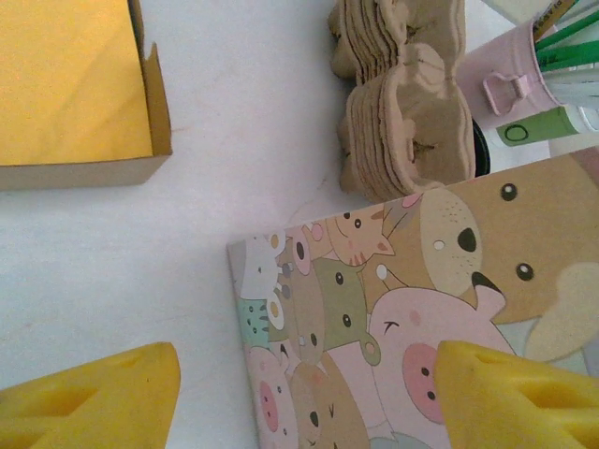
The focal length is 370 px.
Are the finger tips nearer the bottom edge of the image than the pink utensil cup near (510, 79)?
Yes.
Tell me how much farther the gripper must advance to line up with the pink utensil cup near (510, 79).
Roughly 304 mm.
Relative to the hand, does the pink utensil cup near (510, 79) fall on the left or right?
Right.
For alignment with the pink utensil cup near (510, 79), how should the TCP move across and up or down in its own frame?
Right: 196 mm / up: 46 mm.
